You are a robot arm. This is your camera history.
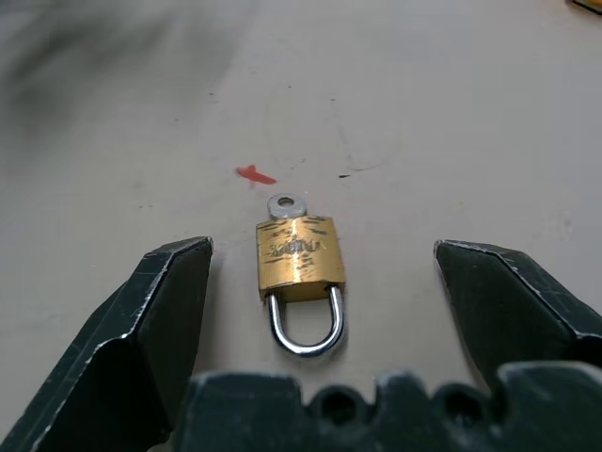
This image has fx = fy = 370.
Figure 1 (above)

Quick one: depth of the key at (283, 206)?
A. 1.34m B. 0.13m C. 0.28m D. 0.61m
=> B
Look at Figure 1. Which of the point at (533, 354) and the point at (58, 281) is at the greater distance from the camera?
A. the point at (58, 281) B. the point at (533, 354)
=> A
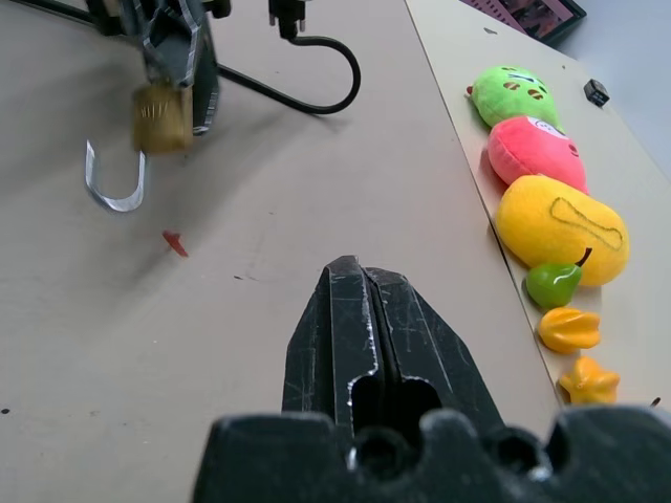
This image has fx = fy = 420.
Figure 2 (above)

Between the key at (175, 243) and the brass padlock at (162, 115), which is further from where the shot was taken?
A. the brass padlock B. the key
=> B
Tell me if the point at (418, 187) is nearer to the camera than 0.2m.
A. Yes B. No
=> B
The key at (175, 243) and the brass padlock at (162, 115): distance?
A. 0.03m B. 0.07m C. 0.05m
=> B
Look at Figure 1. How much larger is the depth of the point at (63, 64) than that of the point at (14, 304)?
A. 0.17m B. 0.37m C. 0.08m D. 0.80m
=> C
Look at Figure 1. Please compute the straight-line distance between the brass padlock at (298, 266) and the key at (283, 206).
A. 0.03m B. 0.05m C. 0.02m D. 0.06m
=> A
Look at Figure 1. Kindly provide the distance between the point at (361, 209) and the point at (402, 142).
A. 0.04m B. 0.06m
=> A
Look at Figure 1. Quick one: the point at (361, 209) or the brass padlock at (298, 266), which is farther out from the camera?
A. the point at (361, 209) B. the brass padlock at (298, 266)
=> A
